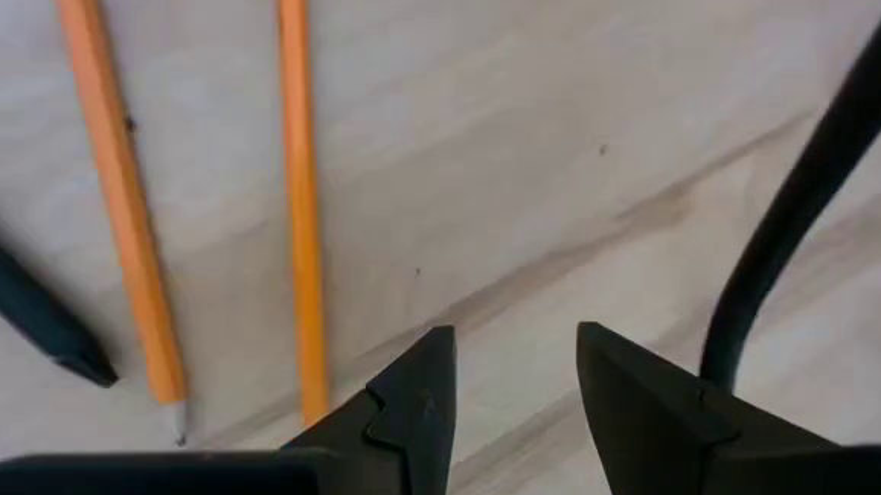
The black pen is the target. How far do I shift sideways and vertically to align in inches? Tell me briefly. Move 4.5 inches to the left and 0.1 inches up to align with the black pen.
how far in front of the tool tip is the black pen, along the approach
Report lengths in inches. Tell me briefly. About 0.3 inches, forward only.
